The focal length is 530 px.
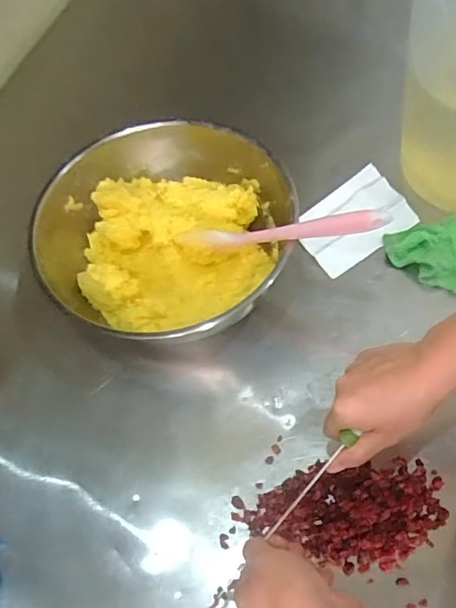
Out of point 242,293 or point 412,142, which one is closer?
point 242,293

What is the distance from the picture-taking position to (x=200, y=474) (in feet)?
1.699

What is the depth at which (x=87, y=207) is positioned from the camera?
0.660 m

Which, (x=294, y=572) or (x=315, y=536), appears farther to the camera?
(x=315, y=536)

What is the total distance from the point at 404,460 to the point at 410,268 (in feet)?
0.726

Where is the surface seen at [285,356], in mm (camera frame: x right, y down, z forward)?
(63, 59, 570)

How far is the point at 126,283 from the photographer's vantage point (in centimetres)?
58.4

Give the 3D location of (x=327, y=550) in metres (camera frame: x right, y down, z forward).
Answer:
(0.090, 0.225, 0.447)

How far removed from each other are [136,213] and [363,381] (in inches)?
13.28

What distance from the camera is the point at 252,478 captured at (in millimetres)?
505

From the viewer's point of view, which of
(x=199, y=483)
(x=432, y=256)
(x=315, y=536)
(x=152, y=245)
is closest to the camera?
(x=315, y=536)

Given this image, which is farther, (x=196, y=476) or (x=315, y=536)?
(x=196, y=476)

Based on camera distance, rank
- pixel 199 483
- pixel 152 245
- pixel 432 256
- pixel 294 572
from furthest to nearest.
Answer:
1. pixel 152 245
2. pixel 432 256
3. pixel 199 483
4. pixel 294 572

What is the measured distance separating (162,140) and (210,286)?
182mm

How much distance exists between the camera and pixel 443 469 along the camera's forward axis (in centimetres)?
47.4

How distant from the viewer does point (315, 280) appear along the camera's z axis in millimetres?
605

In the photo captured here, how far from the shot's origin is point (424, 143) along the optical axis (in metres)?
0.608

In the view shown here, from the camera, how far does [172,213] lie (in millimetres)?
626

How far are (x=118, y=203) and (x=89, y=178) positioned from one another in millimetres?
51

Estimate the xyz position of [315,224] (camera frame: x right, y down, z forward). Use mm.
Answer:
(83, -70, 500)

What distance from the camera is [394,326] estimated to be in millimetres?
569

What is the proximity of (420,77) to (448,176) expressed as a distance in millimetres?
112

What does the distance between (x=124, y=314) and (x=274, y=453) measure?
0.680 ft
